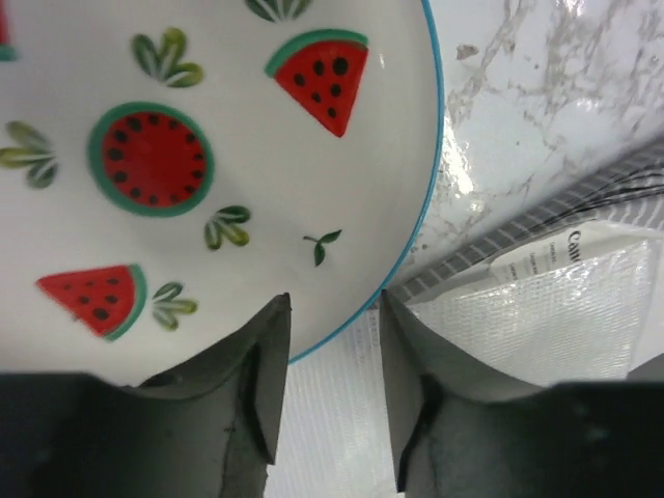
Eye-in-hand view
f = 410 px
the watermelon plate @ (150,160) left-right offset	6.5 cm left
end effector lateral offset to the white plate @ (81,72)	8.3 cm left
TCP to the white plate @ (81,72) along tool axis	4.9 cm
